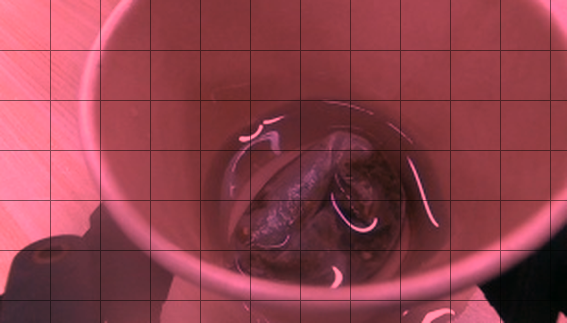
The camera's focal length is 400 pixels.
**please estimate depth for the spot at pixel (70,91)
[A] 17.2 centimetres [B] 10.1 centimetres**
A

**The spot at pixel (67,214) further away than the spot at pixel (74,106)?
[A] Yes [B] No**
B

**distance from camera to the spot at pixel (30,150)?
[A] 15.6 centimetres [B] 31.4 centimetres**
A

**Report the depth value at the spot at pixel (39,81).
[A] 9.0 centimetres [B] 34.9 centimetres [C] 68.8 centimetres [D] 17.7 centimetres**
D

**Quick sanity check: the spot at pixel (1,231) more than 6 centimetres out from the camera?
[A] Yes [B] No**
A

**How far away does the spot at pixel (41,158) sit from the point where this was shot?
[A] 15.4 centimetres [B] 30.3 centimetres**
A

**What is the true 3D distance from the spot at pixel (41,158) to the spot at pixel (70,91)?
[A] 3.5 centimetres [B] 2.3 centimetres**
A

